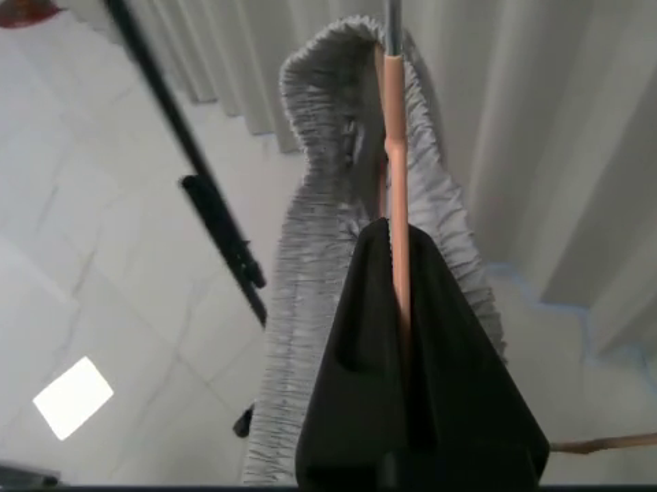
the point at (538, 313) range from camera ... 1182mm.
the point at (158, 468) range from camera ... 1074mm.
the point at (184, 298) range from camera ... 1342mm.
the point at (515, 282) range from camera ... 1240mm.
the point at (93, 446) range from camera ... 1118mm.
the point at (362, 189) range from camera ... 216mm.
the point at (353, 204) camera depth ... 216mm.
